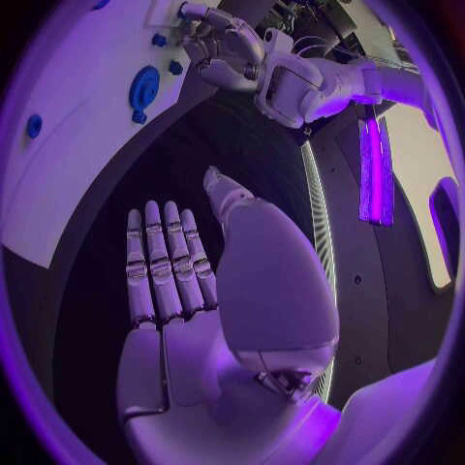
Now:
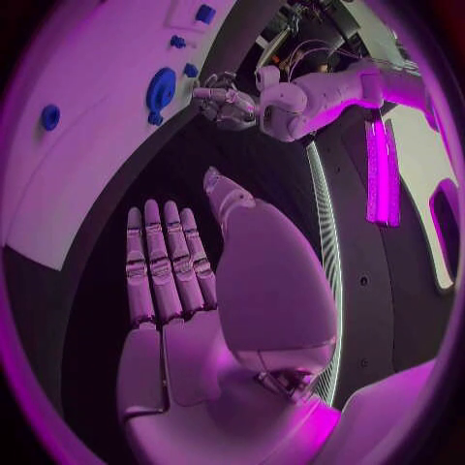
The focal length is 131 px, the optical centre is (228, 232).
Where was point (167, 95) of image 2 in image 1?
[150, 93]
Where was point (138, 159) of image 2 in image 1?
[123, 158]
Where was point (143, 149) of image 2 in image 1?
[129, 148]
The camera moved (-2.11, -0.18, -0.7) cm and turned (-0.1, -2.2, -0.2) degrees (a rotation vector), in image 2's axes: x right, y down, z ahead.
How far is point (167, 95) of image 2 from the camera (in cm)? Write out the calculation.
In image 1: (150, 93)
Lens distortion: too large to triangulate
Estimated depth ≈ 14.5 cm
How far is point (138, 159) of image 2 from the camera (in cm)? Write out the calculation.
In image 1: (123, 158)
Lens distortion: too large to triangulate
Estimated depth ≈ 22.1 cm
